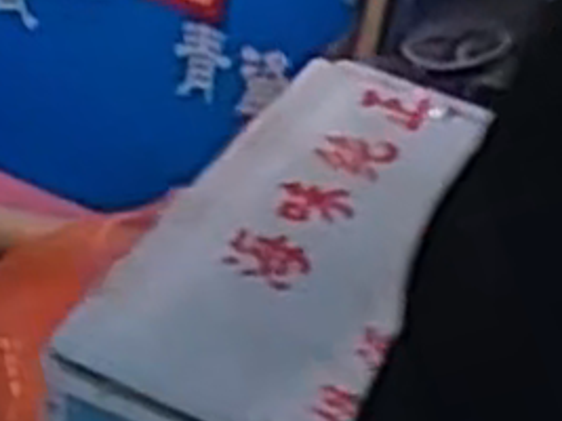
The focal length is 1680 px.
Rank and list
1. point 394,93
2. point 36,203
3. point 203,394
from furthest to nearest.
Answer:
point 36,203, point 394,93, point 203,394

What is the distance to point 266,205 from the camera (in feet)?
3.553

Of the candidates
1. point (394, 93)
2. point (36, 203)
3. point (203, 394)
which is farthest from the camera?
point (36, 203)

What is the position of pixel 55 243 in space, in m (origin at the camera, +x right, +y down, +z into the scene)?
(-0.182, 0.026, 1.349)

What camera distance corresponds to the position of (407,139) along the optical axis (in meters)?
1.173

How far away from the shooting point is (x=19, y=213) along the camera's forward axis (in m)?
1.390

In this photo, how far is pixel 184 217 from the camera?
43.63 inches

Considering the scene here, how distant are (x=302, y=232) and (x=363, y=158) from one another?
3.80 inches

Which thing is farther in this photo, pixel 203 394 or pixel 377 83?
pixel 377 83

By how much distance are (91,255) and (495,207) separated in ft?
1.954

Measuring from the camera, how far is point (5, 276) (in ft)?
4.586

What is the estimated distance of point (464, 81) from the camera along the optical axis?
1274 millimetres

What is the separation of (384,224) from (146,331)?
199mm

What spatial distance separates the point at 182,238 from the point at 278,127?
0.327 ft

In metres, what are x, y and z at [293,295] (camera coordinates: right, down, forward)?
(0.008, 0.054, 1.052)

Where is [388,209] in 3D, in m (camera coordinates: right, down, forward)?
(0.069, -0.001, 1.084)

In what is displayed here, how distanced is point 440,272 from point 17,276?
656 mm

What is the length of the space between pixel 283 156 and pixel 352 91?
0.481ft

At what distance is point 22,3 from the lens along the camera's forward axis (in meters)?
1.416

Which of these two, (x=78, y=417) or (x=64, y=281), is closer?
(x=78, y=417)

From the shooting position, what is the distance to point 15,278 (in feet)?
4.565

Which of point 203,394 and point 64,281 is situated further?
point 64,281

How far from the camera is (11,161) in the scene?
1.580m
